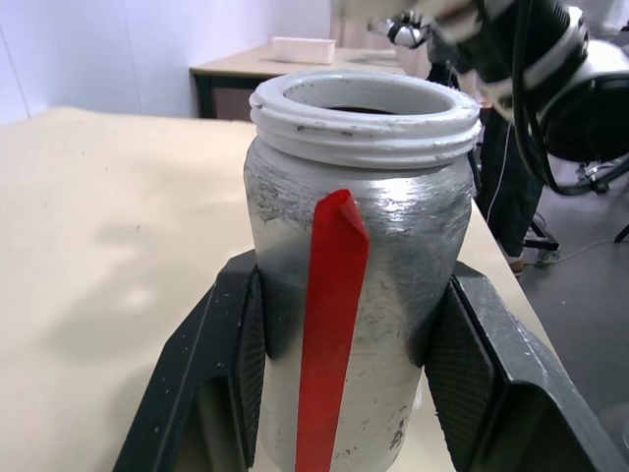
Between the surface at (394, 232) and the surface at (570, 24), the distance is 24.4 cm.
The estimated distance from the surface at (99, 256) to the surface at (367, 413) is 31.3 cm.
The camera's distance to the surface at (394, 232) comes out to 6.1 cm.
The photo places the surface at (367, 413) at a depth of 8.2 cm.
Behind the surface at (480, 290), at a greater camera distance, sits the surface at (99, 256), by 25.2 cm.
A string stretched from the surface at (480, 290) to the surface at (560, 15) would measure 22.9 cm.
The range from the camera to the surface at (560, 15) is 22.1 cm.
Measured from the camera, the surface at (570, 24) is 22.3 cm away.
